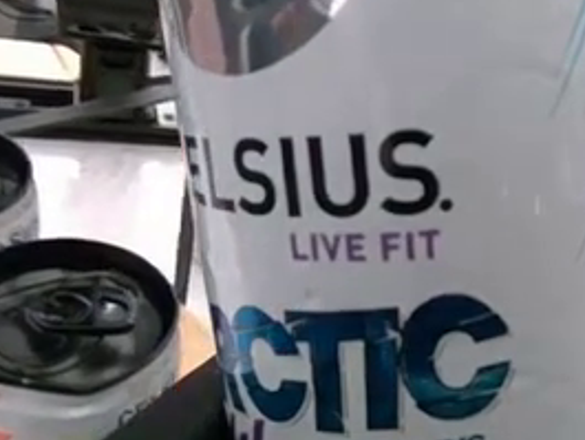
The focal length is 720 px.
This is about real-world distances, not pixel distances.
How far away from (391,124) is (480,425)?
30mm

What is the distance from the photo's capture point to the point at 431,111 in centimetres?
6.1

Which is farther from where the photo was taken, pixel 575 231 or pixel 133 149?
pixel 133 149

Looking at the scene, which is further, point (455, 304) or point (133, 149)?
point (133, 149)

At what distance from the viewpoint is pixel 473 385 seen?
6.6cm

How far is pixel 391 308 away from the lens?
0.066m

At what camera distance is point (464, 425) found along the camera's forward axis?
67mm

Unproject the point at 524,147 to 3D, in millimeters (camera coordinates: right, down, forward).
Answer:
(21, -6, 62)

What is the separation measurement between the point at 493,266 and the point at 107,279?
0.473 ft

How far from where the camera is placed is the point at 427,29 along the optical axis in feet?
0.197

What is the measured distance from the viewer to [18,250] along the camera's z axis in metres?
0.192

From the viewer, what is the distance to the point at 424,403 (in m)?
0.067

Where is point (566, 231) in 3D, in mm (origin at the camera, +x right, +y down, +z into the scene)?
(25, 1, 64)

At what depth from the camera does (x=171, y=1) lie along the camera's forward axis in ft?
0.239

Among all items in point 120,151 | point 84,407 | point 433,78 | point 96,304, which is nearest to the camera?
point 433,78

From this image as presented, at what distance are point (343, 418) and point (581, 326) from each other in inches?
0.98

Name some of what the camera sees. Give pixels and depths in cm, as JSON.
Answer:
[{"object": "can", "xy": [420, 257], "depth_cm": 6.4}]

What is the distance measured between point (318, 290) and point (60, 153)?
1.886 feet
